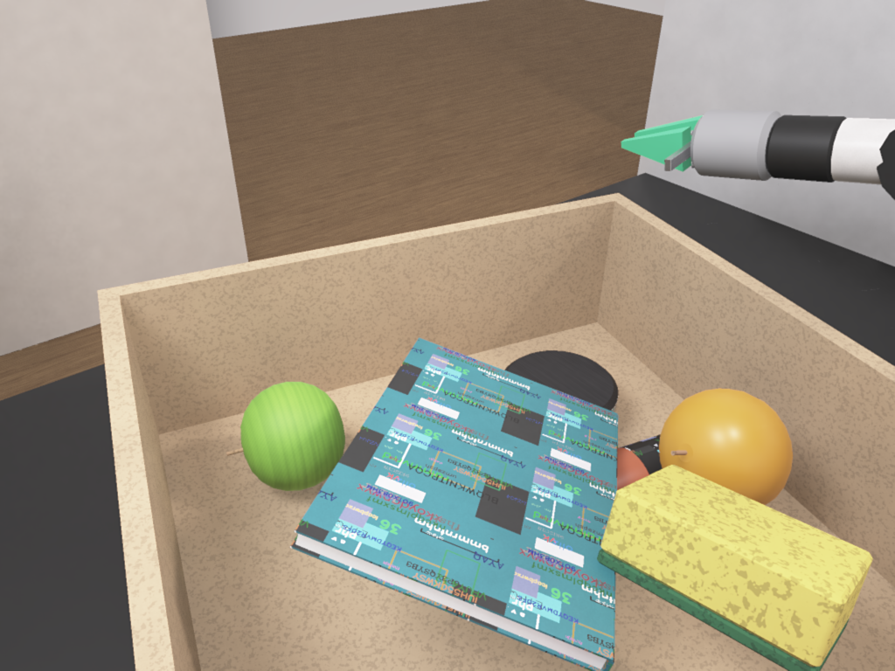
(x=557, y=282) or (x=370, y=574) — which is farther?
(x=557, y=282)

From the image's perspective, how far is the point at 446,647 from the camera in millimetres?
390

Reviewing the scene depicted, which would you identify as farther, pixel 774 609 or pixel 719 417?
pixel 719 417

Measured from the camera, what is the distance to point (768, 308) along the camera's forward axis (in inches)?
18.32

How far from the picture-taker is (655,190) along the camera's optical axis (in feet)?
2.993

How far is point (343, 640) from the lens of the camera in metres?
0.393

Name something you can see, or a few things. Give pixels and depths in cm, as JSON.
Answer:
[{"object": "book", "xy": [480, 503], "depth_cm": 35.4}]

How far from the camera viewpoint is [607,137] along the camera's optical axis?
2.977 metres

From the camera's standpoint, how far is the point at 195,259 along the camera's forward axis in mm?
1883

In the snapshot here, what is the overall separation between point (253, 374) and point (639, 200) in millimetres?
550

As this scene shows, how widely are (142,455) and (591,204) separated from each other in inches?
15.33

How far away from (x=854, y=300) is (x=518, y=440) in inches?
18.09

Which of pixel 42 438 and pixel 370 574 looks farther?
pixel 42 438

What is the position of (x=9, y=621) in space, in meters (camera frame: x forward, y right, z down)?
(0.404, -0.242, 0.158)

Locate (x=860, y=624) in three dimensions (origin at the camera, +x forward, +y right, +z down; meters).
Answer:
(0.404, 0.228, 0.160)

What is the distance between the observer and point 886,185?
1.745ft

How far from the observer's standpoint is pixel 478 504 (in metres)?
0.353

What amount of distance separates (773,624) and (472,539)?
0.127 meters
